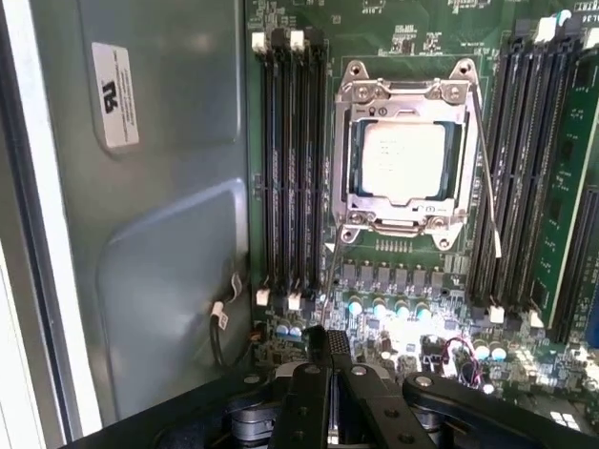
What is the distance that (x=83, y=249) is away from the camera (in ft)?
0.356

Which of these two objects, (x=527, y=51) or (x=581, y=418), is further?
(x=581, y=418)

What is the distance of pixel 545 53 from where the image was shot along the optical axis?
0.180 m

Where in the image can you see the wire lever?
(485, 156)

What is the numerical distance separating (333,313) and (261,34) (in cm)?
16.9

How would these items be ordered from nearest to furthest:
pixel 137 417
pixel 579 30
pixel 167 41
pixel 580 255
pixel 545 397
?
pixel 137 417
pixel 167 41
pixel 579 30
pixel 580 255
pixel 545 397

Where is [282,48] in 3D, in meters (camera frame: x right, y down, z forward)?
(-0.009, -0.092, 0.196)

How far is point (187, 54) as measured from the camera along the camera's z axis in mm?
157

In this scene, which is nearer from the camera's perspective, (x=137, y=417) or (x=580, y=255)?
(x=137, y=417)

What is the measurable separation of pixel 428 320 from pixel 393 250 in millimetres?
51

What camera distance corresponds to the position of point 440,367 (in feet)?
0.774

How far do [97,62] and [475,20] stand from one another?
17.5 centimetres

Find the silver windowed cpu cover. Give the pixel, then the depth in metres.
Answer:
(404, 92), 0.197 metres

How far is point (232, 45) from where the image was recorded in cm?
20.2

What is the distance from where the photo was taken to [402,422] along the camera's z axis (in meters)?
0.082

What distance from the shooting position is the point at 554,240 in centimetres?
18.8

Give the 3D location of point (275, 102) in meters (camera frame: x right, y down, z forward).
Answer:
(-0.014, -0.070, 0.215)

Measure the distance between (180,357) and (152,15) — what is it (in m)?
0.143

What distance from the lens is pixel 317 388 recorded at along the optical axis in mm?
100
